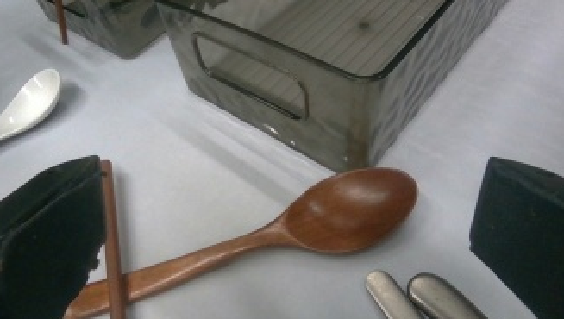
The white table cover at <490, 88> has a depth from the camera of 10 in.
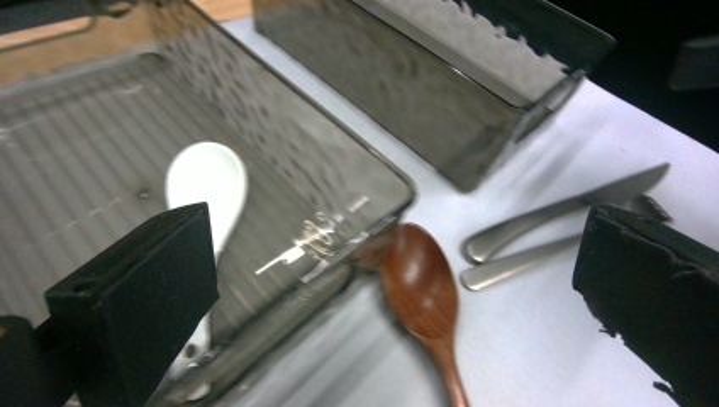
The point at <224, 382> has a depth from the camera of 6 in.
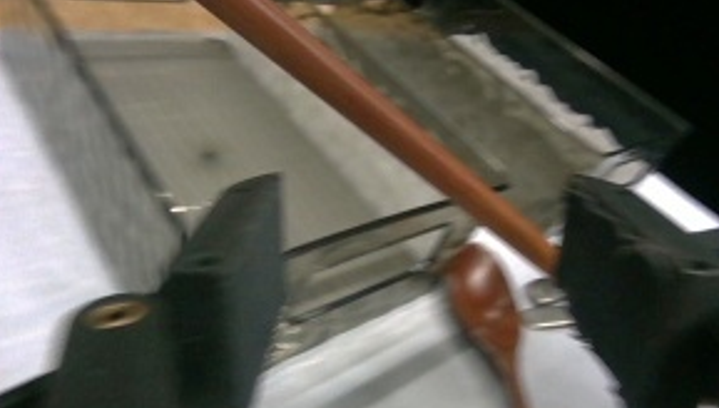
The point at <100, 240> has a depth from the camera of 9 in.
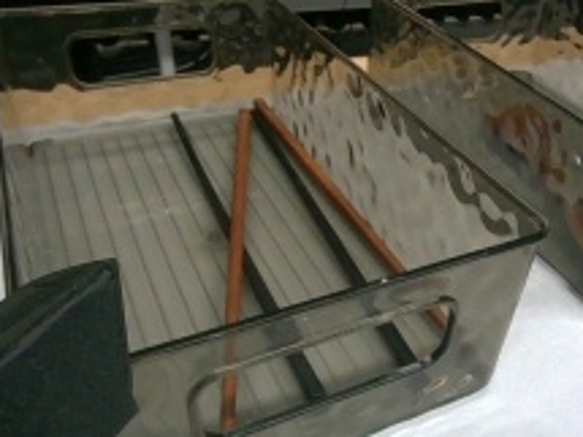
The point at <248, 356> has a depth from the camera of 6 in.
